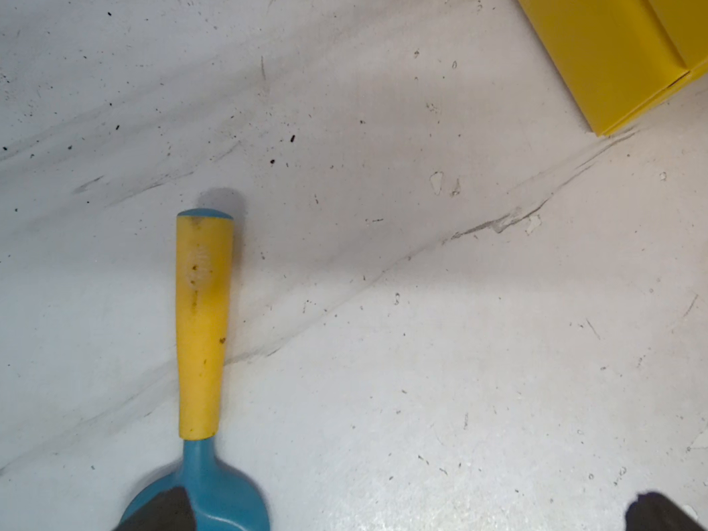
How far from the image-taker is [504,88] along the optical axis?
0.237 m

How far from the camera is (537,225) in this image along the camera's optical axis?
23.1 centimetres

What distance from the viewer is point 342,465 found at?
234mm

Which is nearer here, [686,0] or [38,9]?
[686,0]

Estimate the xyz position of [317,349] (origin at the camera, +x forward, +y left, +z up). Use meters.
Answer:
(0.239, 0.017, -0.041)

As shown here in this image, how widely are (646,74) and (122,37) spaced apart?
25.8cm

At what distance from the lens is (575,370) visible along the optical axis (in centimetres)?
22.5

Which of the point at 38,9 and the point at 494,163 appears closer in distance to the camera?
the point at 494,163

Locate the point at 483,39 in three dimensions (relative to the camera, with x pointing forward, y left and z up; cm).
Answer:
(24.0, -7.2, 11.6)

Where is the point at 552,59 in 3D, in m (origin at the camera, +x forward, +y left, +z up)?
(0.225, -0.105, 0.102)

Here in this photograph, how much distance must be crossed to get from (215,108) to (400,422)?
0.599 feet

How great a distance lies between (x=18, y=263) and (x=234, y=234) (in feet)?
0.359

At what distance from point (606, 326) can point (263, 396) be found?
0.599 feet

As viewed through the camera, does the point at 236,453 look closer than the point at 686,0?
No

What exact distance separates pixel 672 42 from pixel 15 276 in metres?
0.316

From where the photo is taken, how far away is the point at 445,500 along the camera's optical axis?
0.228 metres

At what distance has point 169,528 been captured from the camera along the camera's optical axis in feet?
0.298

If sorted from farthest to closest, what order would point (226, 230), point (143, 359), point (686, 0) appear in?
point (143, 359), point (226, 230), point (686, 0)

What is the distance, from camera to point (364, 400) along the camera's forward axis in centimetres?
23.5

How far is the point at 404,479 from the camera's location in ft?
0.757

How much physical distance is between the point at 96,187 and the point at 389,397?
0.599ft

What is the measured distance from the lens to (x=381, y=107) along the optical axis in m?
0.243

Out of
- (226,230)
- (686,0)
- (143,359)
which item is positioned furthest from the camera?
(143,359)
